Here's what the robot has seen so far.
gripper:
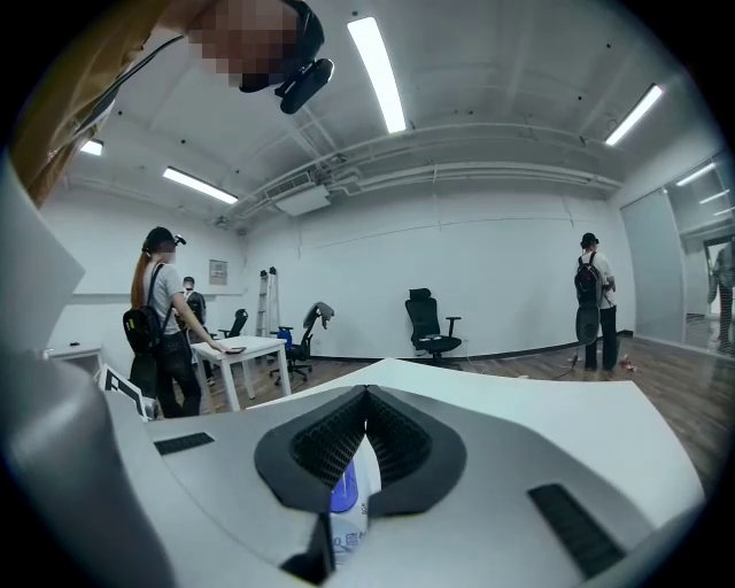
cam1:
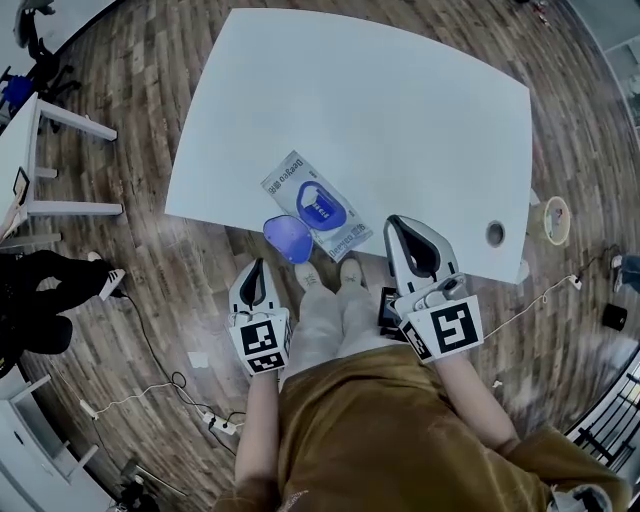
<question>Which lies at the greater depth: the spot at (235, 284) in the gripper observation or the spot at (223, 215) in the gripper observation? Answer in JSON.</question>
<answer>{"answer": "spot at (235, 284) in the gripper observation"}</answer>
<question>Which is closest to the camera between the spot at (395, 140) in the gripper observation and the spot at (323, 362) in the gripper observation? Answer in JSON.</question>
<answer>{"answer": "spot at (395, 140) in the gripper observation"}</answer>
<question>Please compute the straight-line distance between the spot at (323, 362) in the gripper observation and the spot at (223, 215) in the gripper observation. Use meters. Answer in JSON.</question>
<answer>{"answer_m": 3.47}</answer>
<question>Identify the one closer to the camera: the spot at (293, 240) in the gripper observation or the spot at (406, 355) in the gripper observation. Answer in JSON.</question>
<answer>{"answer": "spot at (406, 355) in the gripper observation"}</answer>
